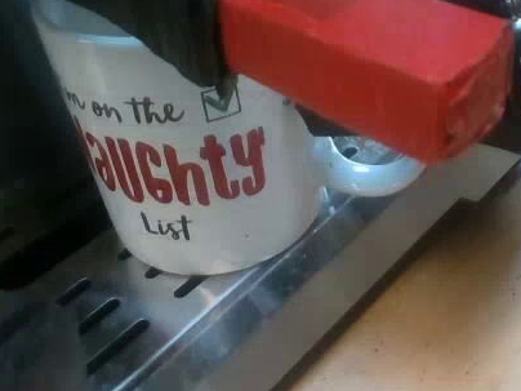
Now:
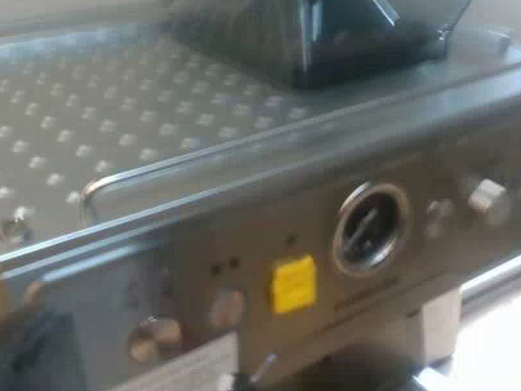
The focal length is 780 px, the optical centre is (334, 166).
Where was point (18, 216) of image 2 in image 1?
out of view
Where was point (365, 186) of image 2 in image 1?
out of view
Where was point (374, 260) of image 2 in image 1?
out of view
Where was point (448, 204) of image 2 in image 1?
out of view
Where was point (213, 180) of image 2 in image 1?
out of view
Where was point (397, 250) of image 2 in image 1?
out of view
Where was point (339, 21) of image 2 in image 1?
out of view
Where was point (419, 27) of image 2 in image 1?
out of view
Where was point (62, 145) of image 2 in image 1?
out of view
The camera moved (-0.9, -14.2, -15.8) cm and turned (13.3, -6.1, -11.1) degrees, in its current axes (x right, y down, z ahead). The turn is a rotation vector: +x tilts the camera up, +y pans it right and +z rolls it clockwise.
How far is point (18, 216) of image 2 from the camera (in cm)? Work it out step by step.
Same point in image 1: out of view, so can't triangulate
Depth ≈ 25.4 cm
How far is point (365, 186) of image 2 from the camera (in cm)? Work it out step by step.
Same point in image 1: out of view, so can't triangulate
Depth ≈ 32.2 cm
